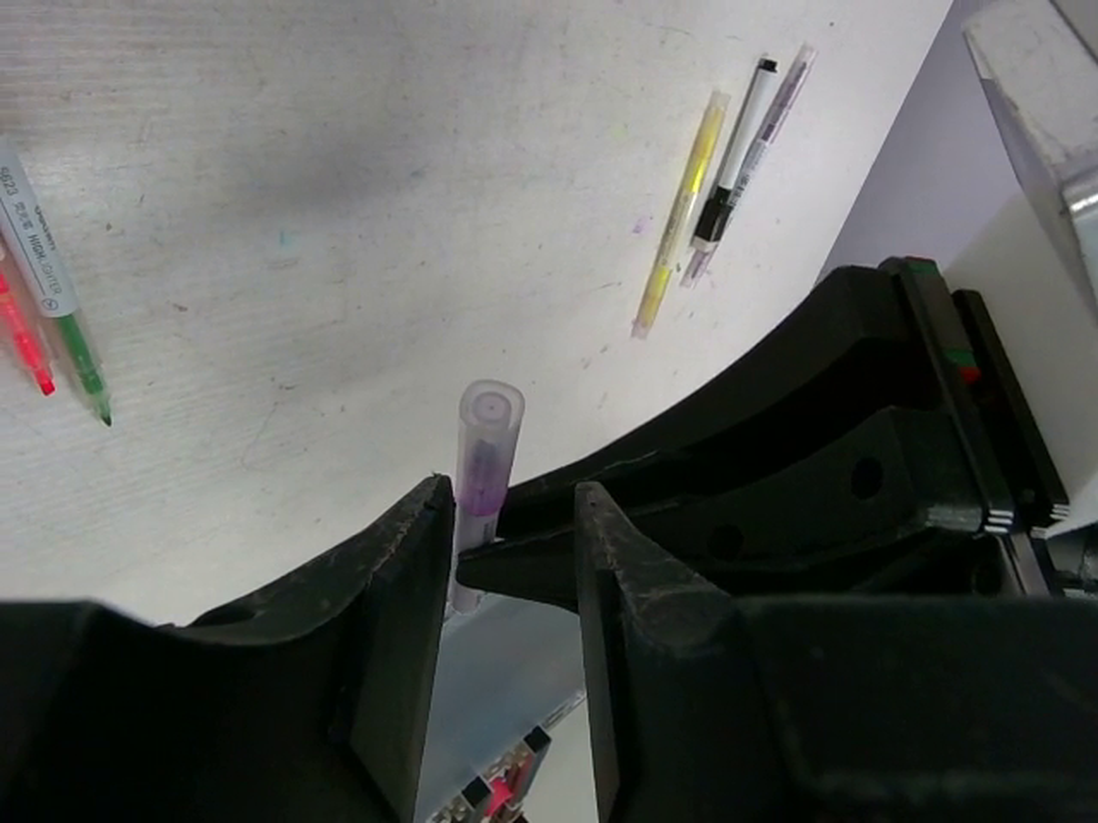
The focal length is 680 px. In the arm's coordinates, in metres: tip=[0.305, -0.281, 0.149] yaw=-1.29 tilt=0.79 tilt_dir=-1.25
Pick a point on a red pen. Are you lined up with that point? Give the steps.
Red pen: at (28, 343)
Going straight down, the gripper lands at: (220, 246)
Gap right in the picture ≈ -0.059 m
Gap up in the picture ≈ 0.000 m
Picture right, in the arm's axes = (cos(yaw), sin(yaw)) = (cos(-1.29), sin(-1.29)) = (0.277, -0.961)
Picture up, in the arm's axes = (-sin(yaw), cos(yaw)) = (0.961, 0.277)
Move = gap right × picture right + gap up × picture up = -0.059 × (0.277, -0.961) + 0.000 × (0.961, 0.277) = (-0.016, 0.057) m
Target = tip + move = (0.305, -0.281) + (-0.016, 0.057) = (0.289, -0.224) m
Length of the move = √((-0.016)² + 0.057²) = 0.059 m
Lined up (within 0.02 m)? 0.059 ≥ 0.02, so no
